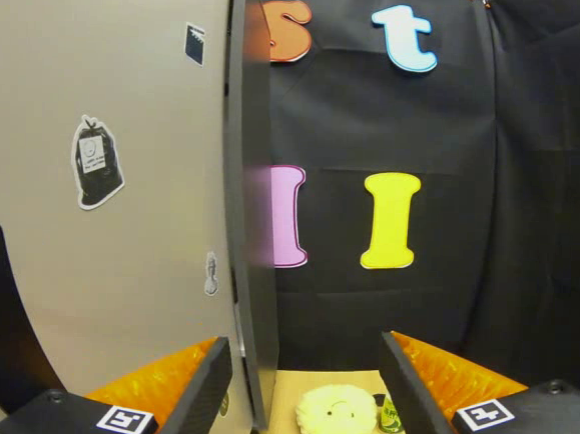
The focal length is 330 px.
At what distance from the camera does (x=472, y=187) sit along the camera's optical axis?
84.8 centimetres

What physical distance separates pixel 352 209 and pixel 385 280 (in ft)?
0.857

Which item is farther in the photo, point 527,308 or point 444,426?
point 527,308

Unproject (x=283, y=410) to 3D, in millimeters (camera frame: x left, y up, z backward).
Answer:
(19, -488, -602)

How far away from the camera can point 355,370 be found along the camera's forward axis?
0.959 meters

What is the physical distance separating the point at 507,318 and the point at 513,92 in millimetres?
766

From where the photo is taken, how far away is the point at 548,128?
62.1cm

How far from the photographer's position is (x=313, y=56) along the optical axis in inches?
31.38

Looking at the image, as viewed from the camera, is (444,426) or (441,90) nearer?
(444,426)

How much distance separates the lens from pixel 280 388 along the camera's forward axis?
0.681 meters

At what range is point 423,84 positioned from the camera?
80.0 centimetres

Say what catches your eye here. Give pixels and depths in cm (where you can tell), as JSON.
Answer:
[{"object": "yellow plush shoe", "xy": [337, 414], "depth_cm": 49.6}, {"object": "shoe cabinet door", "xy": [59, 128]}]

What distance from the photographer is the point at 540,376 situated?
0.589 metres

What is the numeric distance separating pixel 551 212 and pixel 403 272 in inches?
18.31

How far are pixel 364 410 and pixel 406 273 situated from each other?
19.64 inches

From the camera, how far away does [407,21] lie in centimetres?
76.1

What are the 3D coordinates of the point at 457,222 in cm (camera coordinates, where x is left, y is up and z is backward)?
(-48.5, -2.3, -87.0)

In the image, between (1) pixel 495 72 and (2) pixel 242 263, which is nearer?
(2) pixel 242 263
